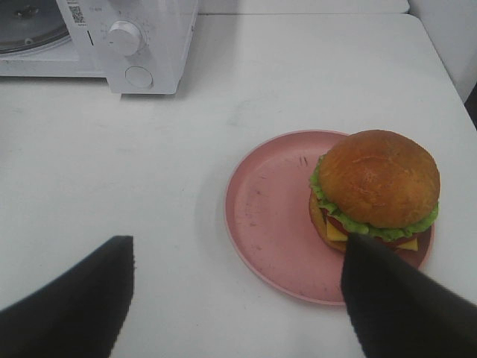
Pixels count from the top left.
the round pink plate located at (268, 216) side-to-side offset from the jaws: right: 1.5 inches
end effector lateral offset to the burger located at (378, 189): right: 4.7 inches
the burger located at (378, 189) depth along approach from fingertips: 7.0 inches
